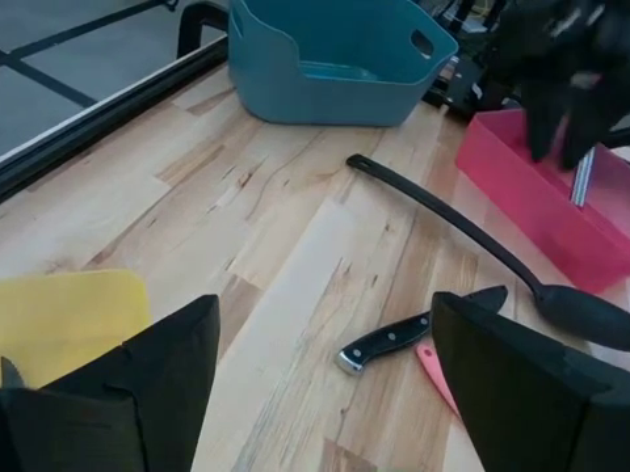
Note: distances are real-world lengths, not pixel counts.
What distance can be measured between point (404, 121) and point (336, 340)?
387 millimetres

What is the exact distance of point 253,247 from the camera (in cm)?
38.7

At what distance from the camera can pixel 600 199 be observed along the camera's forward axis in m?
0.622

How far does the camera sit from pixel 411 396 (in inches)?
13.10

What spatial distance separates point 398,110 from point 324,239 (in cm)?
23.9

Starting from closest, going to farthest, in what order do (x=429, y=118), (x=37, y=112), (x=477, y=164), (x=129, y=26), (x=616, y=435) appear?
(x=616, y=435) < (x=477, y=164) < (x=429, y=118) < (x=37, y=112) < (x=129, y=26)

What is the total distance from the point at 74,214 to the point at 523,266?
0.437 meters

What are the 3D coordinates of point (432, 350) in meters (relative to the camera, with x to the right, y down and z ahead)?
(0.098, 0.096, 0.358)

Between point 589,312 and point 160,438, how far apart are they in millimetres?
442

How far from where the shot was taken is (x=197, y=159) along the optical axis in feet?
1.457

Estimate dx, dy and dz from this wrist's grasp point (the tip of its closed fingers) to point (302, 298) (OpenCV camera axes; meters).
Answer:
(-0.015, 0.033, 0.256)

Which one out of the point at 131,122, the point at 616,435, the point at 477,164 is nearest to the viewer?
the point at 616,435

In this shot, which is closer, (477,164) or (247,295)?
(247,295)

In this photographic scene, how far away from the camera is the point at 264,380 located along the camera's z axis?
1.005 feet

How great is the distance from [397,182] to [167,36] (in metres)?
2.296

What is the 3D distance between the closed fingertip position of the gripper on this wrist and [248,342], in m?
0.228

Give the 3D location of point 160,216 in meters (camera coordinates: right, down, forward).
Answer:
(-0.140, -0.017, 0.379)

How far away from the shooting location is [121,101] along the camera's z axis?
17.60 inches

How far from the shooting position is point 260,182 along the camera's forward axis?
44.7cm

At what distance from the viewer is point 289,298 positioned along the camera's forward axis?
0.362 metres

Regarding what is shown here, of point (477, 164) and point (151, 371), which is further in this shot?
point (477, 164)

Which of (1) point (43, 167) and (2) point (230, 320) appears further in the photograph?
(1) point (43, 167)

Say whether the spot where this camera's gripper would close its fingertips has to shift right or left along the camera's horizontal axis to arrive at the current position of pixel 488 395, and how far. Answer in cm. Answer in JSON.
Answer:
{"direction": "right", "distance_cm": 2.9}

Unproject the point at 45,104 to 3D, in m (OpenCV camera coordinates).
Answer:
(-1.106, -0.541, 1.678)

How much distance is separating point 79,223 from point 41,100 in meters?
1.714

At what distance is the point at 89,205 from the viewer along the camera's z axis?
365mm

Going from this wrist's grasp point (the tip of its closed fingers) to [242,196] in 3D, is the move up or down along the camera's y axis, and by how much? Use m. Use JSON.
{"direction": "up", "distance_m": 0.060}
